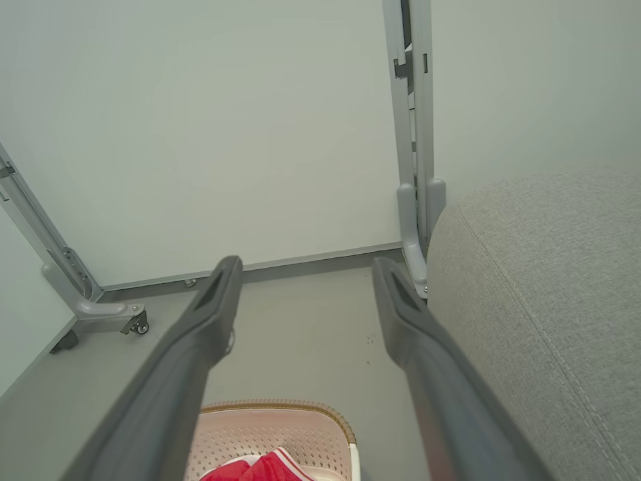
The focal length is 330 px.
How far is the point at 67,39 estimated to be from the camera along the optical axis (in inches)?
24.61

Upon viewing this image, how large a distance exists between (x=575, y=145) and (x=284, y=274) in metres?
0.768

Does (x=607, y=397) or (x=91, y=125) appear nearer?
(x=607, y=397)

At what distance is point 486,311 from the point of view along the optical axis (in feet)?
1.134

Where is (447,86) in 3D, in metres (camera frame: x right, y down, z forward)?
(0.255, -0.311, 0.675)

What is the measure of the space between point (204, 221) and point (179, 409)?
0.841 m

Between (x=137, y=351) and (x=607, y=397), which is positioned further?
(x=137, y=351)

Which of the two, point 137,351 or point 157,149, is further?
point 137,351

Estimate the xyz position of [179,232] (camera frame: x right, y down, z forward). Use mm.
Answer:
(-388, -21, 872)

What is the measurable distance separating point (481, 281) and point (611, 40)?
617 mm

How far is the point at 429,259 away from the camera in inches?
22.30

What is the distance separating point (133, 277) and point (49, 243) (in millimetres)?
240

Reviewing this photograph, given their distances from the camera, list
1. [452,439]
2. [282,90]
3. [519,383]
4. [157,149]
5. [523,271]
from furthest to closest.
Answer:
[157,149] > [282,90] > [523,271] > [519,383] > [452,439]

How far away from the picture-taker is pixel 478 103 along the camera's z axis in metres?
0.692

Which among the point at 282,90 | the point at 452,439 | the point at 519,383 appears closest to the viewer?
the point at 452,439

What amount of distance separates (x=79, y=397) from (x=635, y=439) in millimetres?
976

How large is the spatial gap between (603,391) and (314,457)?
0.383 m

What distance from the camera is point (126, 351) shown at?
0.836 m

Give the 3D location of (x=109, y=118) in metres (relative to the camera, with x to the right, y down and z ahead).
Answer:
(-0.489, -0.283, 0.713)

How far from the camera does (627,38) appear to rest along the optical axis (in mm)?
621

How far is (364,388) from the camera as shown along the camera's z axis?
626 millimetres

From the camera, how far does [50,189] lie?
81.0cm

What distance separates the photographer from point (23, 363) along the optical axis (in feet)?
2.338
